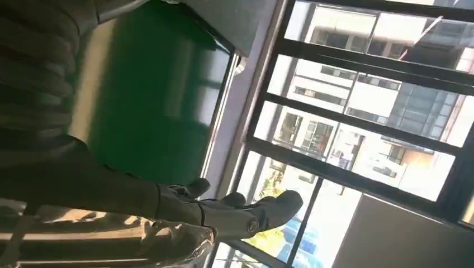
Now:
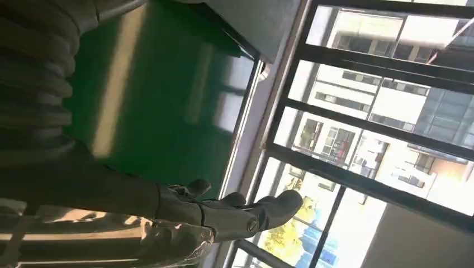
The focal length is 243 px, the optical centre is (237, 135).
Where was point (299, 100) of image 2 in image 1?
[279, 95]
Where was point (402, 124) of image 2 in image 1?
[376, 117]
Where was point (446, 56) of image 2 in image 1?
[415, 52]
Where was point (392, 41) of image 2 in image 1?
[366, 37]
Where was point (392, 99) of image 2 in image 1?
[367, 93]
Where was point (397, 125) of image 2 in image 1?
[371, 119]
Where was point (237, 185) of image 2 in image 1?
[218, 179]
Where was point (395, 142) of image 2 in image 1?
[370, 134]
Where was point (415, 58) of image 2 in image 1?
[387, 54]
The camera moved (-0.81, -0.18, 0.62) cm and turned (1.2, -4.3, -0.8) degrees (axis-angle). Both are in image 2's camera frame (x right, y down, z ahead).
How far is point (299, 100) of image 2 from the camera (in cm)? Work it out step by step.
Same point in image 1: (279, 95)
Lens distortion: small
Corrected for the turn = (279, 95) rotated by (-1.2, 4.3, 0.8) degrees = (298, 100)
Parallax in x = 298 - 299 = -1 px, too small to triangulate
Depth ≈ 263.0 cm
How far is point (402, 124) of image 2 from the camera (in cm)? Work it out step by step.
Same point in image 1: (376, 117)
Lens distortion: small
Corrected for the turn = (376, 117) rotated by (-1.2, 4.3, 0.8) degrees = (401, 124)
Parallax in x = 401 - 402 = -1 px, too small to triangulate
Depth ≈ 218.5 cm
